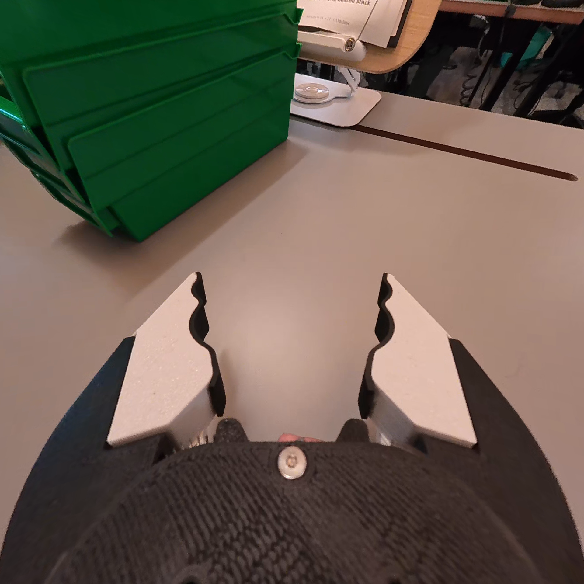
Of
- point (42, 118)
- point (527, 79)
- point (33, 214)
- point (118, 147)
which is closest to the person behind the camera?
point (42, 118)

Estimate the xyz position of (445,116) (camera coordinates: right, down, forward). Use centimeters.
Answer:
(26.2, -29.9, 41.8)

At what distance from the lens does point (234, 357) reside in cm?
18.6

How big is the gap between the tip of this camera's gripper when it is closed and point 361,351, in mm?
89

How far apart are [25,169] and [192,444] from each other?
1.455 ft

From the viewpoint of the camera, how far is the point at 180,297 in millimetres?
105

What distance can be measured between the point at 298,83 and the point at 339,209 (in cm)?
36.5

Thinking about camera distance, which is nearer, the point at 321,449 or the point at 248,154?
the point at 321,449

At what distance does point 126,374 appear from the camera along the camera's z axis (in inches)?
2.81

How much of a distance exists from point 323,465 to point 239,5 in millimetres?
319

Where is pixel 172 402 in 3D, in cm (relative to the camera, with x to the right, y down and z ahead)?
(-3.1, 2.9, 6.4)

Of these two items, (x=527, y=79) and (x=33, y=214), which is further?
(x=527, y=79)

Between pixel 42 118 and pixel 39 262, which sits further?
pixel 39 262

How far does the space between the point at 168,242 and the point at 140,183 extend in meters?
0.06

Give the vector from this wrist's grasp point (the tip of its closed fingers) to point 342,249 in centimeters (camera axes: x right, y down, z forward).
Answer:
(5.1, -2.9, 9.6)

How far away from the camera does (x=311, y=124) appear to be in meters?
0.40

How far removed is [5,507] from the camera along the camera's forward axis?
0.449 ft

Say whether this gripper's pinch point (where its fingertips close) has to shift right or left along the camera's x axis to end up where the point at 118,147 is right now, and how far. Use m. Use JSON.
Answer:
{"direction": "left", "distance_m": 0.129}

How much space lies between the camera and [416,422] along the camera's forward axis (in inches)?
2.38

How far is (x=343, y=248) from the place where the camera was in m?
0.25

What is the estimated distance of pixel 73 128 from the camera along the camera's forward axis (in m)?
0.16

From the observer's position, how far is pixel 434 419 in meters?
0.06

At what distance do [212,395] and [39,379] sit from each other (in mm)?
191

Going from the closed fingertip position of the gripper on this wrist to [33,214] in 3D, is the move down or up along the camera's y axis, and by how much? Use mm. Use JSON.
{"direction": "up", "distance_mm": 70}

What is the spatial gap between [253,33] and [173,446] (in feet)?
1.07

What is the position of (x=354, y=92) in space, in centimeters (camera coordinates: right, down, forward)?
(11.6, -37.2, 45.8)

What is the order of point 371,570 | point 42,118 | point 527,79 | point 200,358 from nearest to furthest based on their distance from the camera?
point 371,570
point 200,358
point 42,118
point 527,79
